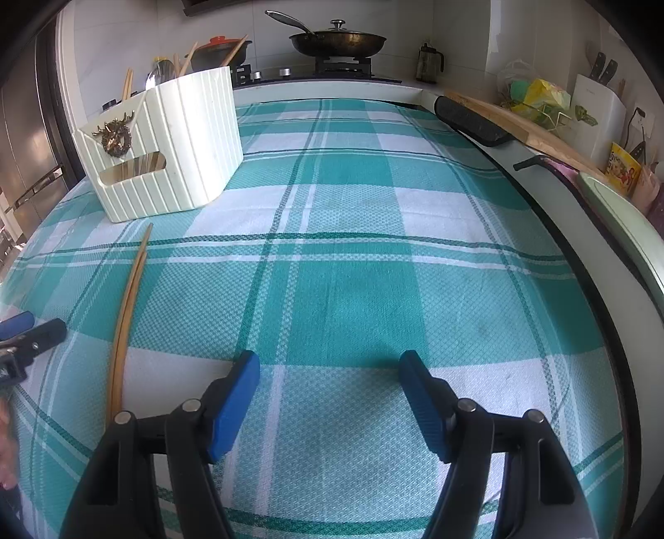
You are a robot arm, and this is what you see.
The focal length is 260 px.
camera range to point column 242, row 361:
10.1 centimeters
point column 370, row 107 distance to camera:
44.9 centimeters
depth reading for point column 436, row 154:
28.1 centimeters
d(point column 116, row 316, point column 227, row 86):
23.7 centimeters
